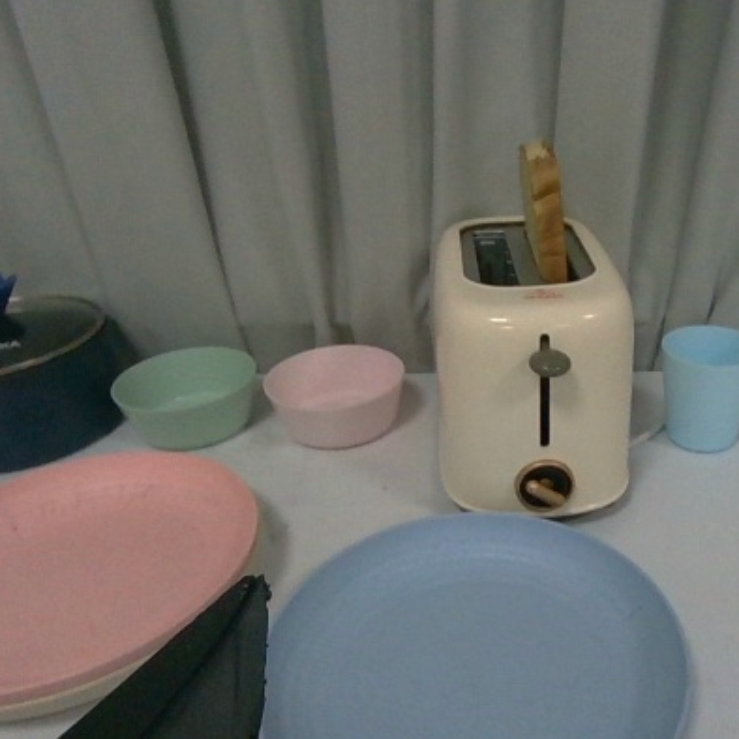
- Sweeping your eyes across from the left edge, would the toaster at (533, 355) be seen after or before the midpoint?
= after
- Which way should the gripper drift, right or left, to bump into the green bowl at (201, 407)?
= left
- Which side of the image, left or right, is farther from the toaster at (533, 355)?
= left
